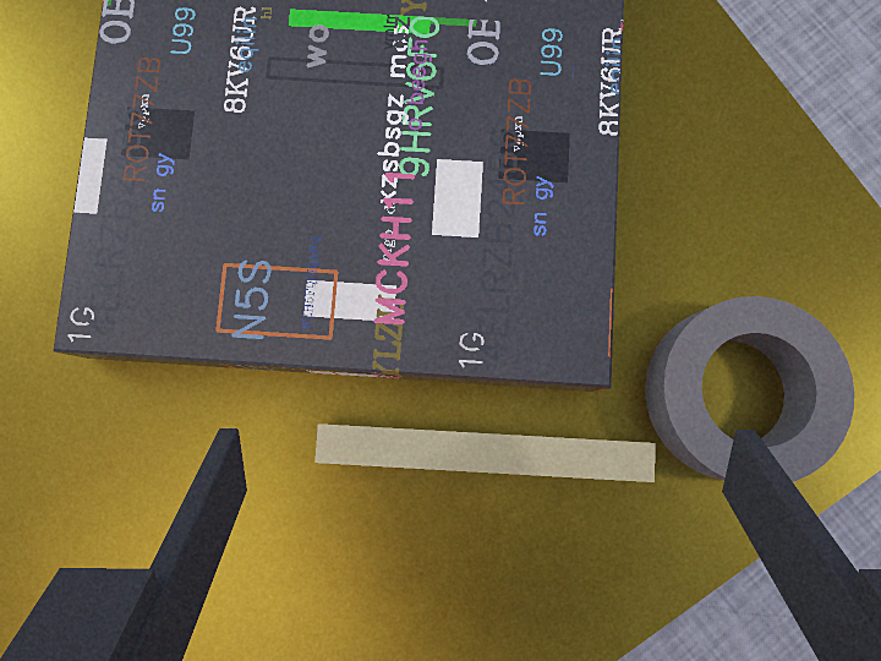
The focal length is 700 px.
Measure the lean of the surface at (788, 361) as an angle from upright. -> roughly 0°
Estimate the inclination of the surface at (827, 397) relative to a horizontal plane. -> roughly 0°
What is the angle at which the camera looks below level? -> roughly 82°
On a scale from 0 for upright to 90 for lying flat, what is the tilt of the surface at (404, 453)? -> roughly 90°
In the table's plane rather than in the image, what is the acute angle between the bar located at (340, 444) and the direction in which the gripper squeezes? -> roughly 3°
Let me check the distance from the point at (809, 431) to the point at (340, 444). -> roughly 13 cm
